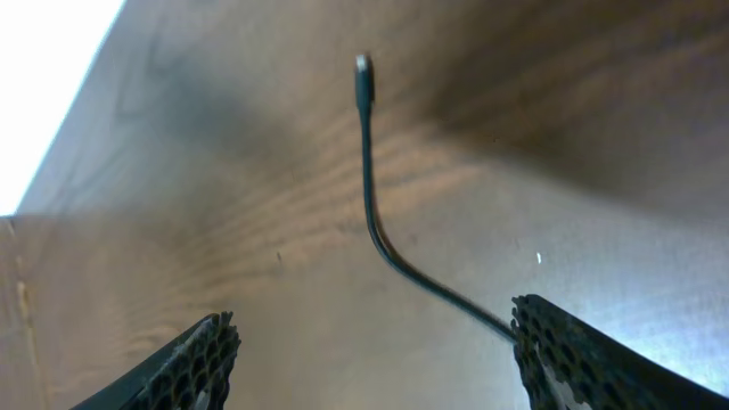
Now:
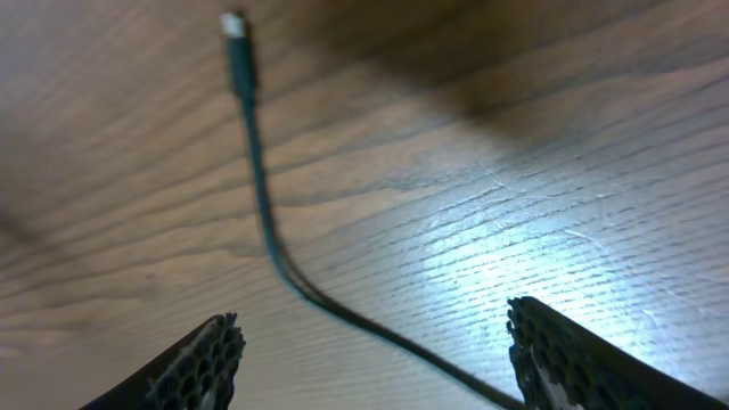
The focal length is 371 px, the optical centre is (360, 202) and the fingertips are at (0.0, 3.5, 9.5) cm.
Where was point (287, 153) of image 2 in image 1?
[389, 146]
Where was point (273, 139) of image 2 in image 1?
[379, 137]
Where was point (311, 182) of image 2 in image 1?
[404, 167]
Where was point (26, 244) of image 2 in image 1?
[200, 235]
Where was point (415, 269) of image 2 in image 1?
[477, 241]
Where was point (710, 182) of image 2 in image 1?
out of view
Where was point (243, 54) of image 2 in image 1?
[365, 80]
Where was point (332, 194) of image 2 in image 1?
[418, 175]
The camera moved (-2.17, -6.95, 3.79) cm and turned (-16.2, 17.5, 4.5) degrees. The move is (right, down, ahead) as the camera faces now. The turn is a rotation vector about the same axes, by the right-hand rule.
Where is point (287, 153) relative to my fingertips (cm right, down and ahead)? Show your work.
In image 1: (389, 146)
Lens distortion: small
With the camera's turn undone = (389, 146) rotated by (16.2, -17.5, -4.5) degrees = (261, 29)
Disparity in y = 29 - 153 = -124 px
Pixels from centre = 29 - 202 = -173 px
Depth = (focal length · move down - pixels from centre · move ahead) / disparity = (371 · (-6.95) - (-173) · 3.79) / (-124) = (-2578.45 - (-655.67)) / (-124) = -1922.78 / (-124) = 15.5 cm
Right of the camera = (x - centre x) · depth / focal length = (287 - 360) · 15.5 / 371 = -3.0 cm
Down from the camera = (y - centre y) · depth / focal length = (153 - 202) · 15.5 / 371 = -2.0 cm
From the fingertips = (right, down, depth) - fingertips = (-3.0, -2.0, 15.5) - (0.0, 3.5, 9.5) = (-3.0, -5.5, 6.0) cm
Would the fingertips close on that exact spot? no
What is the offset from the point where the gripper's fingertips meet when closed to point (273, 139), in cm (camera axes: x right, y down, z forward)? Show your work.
In image 1: (379, 137)
Lens distortion: small
With the camera's turn undone = (379, 137) rotated by (16.2, -17.5, -4.5) degrees = (248, 18)
Disparity in y = 18 - 139 = -121 px
Pixels from centre = 18 - 202 = -184 px
Depth = (focal length · move down - pixels from centre · move ahead) / disparity = (371 · (-6.95) - (-184) · 3.79) / (-121) = (-2578.45 - (-697.36)) / (-121) = -1881.09 / (-121) = 15.5 cm
Right of the camera = (x - centre x) · depth / focal length = (273 - 360) · 15.5 / 371 = -3.6 cm
Down from the camera = (y - centre y) · depth / focal length = (139 - 202) · 15.5 / 371 = -2.6 cm
From the fingertips = (right, down, depth) - fingertips = (-3.6, -2.6, 15.5) - (0.0, 3.5, 9.5) = (-3.6, -6.1, 6.0) cm
Would the fingertips close on that exact spot? no
